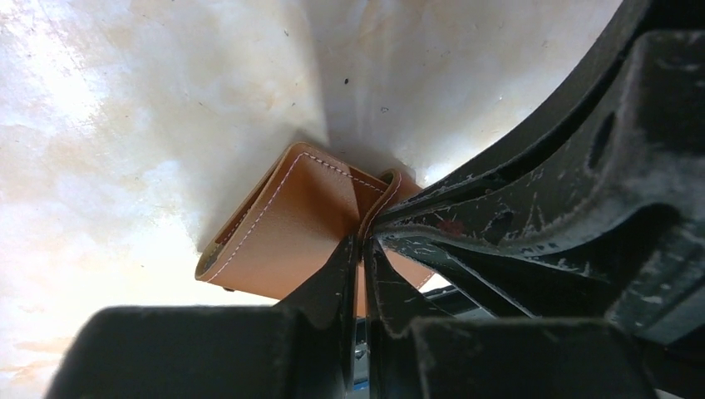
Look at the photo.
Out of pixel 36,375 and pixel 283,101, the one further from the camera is pixel 36,375.
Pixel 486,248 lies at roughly 8 cm from the camera.
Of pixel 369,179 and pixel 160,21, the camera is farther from pixel 369,179.
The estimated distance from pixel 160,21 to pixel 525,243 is 11 cm.
